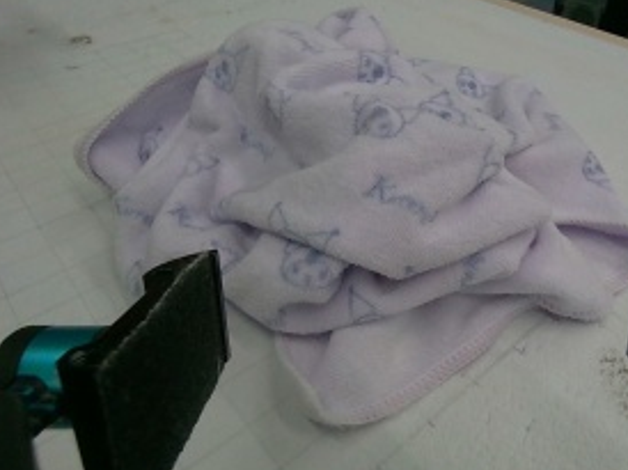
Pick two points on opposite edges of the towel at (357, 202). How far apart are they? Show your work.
Real size ≈ 16.8 cm
Edges: (275, 22), (441, 383)
Size in pixels = √((441 - 275)² + (383 - 22)²) = 397 px
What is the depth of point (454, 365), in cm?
18.4
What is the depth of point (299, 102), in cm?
19.4
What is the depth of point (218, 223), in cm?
20.7
